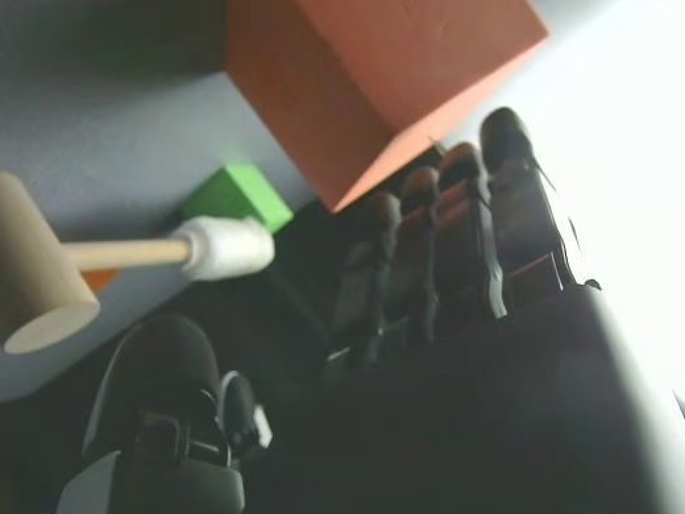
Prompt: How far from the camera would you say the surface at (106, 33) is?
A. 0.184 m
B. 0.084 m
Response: A

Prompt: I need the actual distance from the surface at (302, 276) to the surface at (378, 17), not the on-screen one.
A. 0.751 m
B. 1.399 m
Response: A

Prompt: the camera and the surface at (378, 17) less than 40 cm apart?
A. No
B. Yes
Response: B

